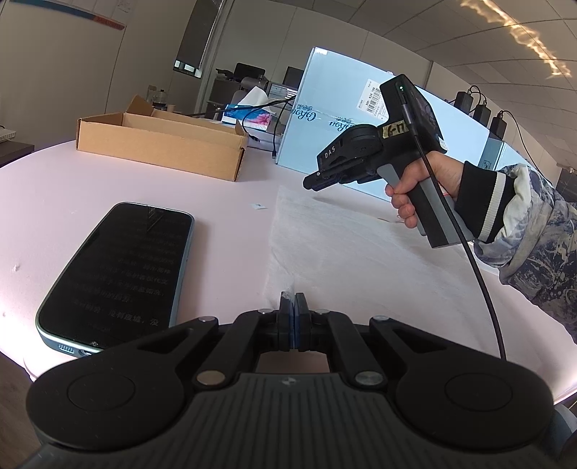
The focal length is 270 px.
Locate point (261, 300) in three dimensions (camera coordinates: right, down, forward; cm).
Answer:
(-1.8, 4.2, 17.3)

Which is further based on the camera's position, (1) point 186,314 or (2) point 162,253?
(2) point 162,253

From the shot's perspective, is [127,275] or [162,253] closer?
[127,275]

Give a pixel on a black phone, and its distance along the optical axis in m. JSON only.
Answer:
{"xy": [115, 274], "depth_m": 0.131}

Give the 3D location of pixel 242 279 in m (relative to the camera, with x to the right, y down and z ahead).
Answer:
(-0.033, 0.031, 0.187)

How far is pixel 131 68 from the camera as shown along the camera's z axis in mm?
1658

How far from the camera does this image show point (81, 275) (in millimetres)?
117

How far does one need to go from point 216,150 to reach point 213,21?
413.4 cm

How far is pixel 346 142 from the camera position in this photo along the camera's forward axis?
25.8 centimetres

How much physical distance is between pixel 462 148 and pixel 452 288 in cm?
43.9

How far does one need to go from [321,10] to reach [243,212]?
444.7 centimetres

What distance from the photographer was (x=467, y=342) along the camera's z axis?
0.189 m

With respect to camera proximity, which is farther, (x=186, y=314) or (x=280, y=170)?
(x=280, y=170)

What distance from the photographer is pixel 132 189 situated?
256 mm

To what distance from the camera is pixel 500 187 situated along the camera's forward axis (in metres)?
0.201

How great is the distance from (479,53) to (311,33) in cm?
254.7

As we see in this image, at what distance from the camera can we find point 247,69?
347.8 centimetres

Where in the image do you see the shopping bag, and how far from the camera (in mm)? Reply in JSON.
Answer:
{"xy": [346, 248], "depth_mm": 289}

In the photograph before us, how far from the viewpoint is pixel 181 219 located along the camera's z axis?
0.209 meters
